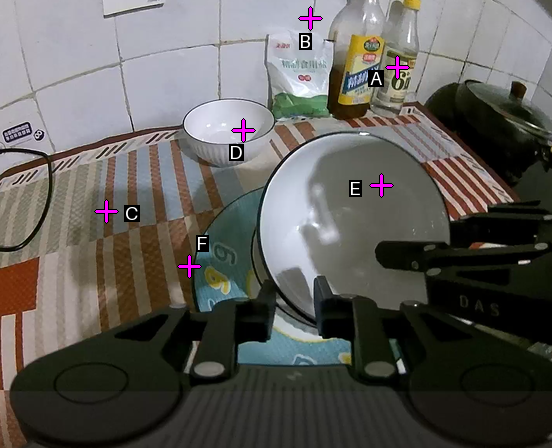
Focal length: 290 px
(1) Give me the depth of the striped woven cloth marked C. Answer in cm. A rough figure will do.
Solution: Its depth is about 32 centimeters.
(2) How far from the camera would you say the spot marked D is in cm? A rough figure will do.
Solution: Maybe 40 centimeters.
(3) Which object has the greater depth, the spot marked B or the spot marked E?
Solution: My answer is the spot marked B.
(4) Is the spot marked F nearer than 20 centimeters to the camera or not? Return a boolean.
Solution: false
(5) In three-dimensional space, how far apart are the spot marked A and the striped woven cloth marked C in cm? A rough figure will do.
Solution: approx 51 centimeters
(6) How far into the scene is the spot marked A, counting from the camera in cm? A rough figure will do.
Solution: 43 centimeters or so.
